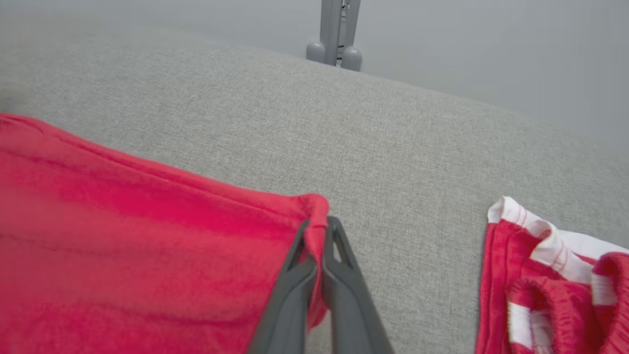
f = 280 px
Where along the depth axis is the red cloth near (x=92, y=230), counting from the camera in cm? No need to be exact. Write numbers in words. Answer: sixteen centimetres
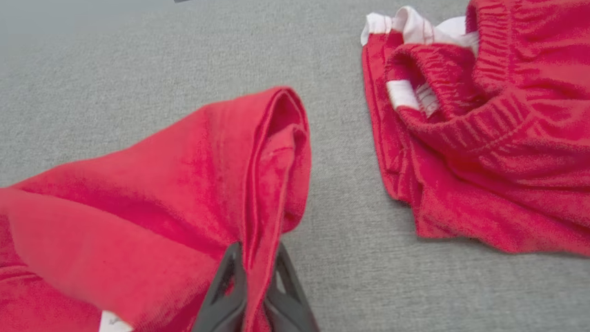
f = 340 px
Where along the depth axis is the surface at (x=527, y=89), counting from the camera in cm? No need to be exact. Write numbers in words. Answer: seventeen centimetres
